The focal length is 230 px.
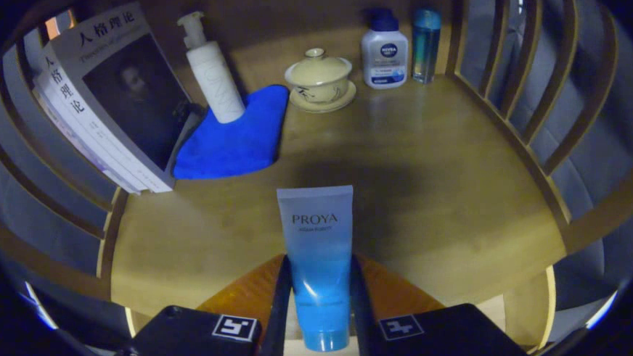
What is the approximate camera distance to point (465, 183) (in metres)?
0.164

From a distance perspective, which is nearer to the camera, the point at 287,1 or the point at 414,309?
the point at 414,309

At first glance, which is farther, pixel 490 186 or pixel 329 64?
pixel 329 64

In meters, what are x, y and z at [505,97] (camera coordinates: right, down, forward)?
(0.226, -0.107, 0.192)

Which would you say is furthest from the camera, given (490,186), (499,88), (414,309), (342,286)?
(499,88)

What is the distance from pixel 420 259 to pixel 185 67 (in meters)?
0.382

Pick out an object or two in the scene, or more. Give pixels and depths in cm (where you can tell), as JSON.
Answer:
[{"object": "cloth", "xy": [234, 137]}, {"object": "countertop", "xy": [433, 191], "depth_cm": 16.8}, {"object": "tube", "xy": [317, 249], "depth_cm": 11.9}]

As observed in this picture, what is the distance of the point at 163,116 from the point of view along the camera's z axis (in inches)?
9.93

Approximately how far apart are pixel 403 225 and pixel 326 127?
14.2 cm

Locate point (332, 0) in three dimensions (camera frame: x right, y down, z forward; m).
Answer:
(0.018, -0.253, 0.207)

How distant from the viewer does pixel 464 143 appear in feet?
0.619

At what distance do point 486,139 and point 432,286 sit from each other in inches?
6.64

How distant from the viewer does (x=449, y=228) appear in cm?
14.7

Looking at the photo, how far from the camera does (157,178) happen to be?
0.752ft

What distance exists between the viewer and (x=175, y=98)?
0.907 feet

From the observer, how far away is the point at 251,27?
231 mm

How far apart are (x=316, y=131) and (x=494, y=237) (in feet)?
0.670

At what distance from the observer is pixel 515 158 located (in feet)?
0.539
